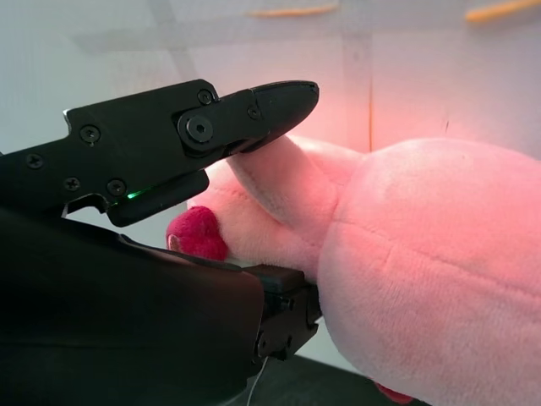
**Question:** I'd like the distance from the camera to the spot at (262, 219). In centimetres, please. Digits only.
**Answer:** 11.9

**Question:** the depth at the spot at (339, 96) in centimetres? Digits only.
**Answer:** 14.9

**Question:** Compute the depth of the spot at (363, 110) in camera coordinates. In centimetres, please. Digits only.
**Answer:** 15.0

